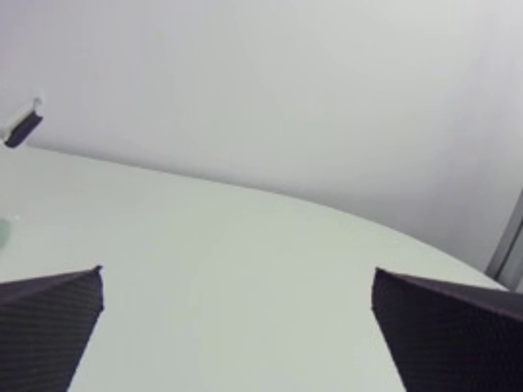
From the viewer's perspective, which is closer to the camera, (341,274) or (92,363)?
(92,363)

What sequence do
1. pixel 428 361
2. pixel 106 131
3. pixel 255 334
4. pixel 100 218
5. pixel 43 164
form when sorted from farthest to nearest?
pixel 106 131
pixel 43 164
pixel 100 218
pixel 255 334
pixel 428 361

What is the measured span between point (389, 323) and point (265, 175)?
0.734 m

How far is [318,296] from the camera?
1.774 feet

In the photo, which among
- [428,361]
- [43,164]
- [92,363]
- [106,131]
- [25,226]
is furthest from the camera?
[106,131]

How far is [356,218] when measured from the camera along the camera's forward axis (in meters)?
0.793

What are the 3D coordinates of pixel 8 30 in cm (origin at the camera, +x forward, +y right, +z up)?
(66.5, -45.6, 29.6)

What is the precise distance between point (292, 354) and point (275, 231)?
0.871 feet

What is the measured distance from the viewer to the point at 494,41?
748mm

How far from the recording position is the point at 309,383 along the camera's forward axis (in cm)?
39.6

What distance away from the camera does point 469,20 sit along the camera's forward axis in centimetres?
72.8

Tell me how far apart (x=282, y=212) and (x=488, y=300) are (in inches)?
26.84

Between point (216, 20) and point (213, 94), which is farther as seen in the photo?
point (213, 94)

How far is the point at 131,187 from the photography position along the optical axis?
2.288 ft

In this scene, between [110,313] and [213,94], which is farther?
[213,94]

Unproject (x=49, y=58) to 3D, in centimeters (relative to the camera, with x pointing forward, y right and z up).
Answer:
(69.7, -37.7, 24.1)

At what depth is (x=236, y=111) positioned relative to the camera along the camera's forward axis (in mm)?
770

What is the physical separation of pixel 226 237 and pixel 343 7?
1.438 feet

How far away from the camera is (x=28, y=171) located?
652 mm

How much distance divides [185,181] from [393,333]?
69.6 cm

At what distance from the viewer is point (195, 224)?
2.085 ft

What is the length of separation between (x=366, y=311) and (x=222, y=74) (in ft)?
1.501

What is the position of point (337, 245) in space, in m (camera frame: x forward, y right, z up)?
(0.677, 0.117, -0.077)
